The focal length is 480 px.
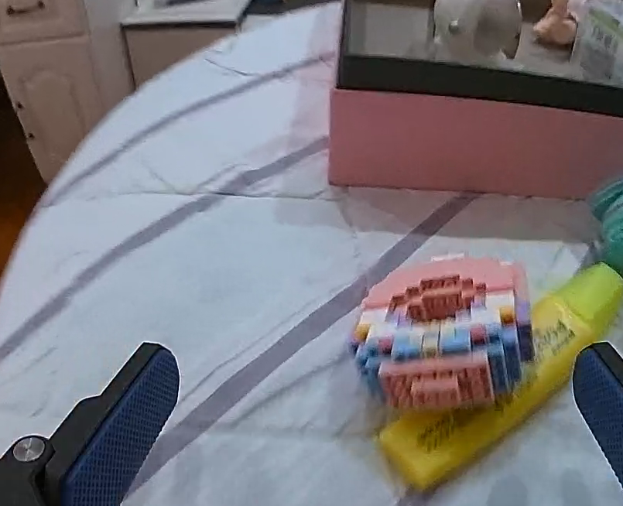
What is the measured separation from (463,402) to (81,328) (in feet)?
0.40

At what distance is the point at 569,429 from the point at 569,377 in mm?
19

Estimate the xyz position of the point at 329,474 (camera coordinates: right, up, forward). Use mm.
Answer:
(3, -60, 120)

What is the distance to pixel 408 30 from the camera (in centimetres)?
29.7

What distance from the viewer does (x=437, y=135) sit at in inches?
6.92

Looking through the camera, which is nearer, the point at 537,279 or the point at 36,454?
the point at 36,454

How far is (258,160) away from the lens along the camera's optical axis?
205mm

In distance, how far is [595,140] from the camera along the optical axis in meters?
0.17

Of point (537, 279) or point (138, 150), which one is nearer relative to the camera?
point (537, 279)

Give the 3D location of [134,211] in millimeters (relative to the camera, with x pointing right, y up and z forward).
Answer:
(-72, 15, 184)

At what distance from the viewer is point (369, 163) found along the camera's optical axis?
18.9 cm

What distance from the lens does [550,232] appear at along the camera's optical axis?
0.584ft

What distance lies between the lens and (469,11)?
19.3 cm

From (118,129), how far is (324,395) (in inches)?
6.60

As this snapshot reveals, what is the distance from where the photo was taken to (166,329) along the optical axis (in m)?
0.15

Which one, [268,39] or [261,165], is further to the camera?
[268,39]

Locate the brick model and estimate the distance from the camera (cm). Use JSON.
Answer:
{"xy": [442, 335], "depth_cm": 11.6}

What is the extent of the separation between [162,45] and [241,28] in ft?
0.66
